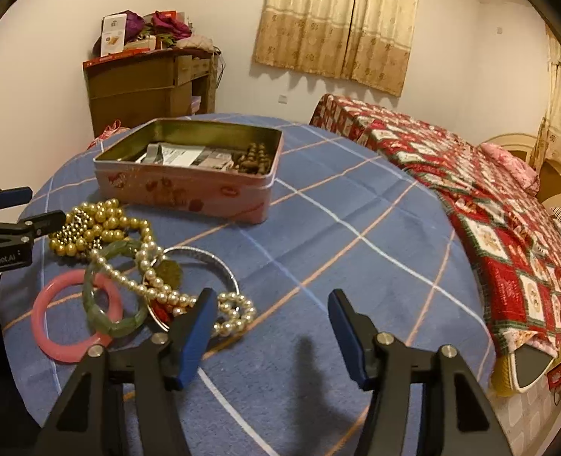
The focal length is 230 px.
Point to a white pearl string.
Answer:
(156,291)

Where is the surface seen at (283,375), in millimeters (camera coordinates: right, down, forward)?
(2, 84, 112)

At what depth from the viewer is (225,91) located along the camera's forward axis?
6.499 feet

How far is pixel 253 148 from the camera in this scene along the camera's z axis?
0.267 m

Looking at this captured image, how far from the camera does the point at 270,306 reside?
0.494 ft

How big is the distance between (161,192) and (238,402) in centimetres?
18.7

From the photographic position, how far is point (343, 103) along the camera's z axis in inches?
39.75

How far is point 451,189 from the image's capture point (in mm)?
383

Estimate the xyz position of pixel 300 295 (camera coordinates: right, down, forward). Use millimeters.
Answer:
(15, 48, 161)

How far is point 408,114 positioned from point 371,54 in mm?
825

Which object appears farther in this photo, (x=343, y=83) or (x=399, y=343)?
(x=343, y=83)

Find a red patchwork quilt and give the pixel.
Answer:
[486, 219]

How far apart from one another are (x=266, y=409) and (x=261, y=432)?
14mm

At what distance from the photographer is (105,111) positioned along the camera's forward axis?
941mm

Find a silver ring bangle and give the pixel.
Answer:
[217,264]

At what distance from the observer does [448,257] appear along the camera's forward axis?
0.679ft

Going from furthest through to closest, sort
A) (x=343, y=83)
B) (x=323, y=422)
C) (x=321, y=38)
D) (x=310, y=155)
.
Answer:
1. (x=343, y=83)
2. (x=321, y=38)
3. (x=310, y=155)
4. (x=323, y=422)

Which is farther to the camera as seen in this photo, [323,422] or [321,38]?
[321,38]

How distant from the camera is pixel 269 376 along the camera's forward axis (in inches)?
4.37

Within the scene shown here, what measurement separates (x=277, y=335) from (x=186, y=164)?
0.796ft
